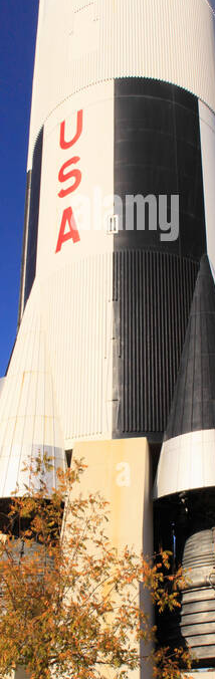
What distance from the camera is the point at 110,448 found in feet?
59.2

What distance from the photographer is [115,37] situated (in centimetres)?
2246

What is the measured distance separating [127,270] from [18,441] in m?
4.94

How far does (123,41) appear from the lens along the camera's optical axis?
22336 mm

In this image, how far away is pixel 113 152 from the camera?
68.6 feet

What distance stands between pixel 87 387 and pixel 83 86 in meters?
9.04

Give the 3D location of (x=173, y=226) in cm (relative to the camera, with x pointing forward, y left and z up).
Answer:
(2051, -173, 297)

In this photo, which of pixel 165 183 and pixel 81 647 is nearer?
pixel 81 647

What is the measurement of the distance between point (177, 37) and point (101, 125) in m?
4.10

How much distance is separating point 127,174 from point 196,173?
2.27 m

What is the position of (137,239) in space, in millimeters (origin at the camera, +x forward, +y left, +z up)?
(20176, -762, 2579)

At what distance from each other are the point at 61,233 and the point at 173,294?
12.0 ft

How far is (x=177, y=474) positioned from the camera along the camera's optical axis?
57.2 feet

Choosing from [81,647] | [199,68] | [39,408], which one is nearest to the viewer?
[81,647]

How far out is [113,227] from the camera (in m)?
20.3

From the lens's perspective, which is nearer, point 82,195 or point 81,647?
point 81,647

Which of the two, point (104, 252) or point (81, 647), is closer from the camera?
point (81, 647)

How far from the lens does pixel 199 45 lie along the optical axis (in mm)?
23447

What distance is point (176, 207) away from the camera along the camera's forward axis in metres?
20.7

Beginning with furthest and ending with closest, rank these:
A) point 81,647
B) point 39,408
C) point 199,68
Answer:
point 199,68
point 39,408
point 81,647

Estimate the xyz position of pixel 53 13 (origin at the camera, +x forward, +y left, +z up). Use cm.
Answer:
(2494, 177, 1063)

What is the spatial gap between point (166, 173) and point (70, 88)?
14.5ft

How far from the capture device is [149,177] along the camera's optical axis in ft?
67.6
